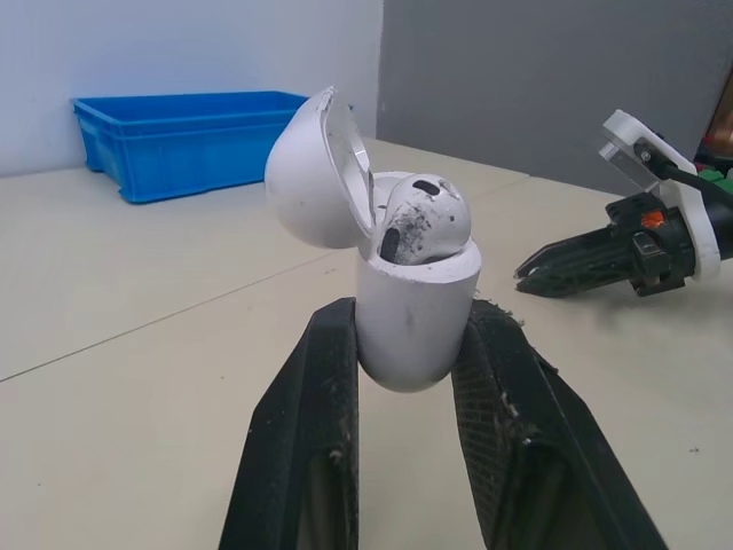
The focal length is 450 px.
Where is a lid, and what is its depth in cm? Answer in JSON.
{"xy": [318, 182], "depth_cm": 6.5}
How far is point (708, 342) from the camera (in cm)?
27.2
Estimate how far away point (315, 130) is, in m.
0.066
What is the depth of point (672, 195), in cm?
26.7
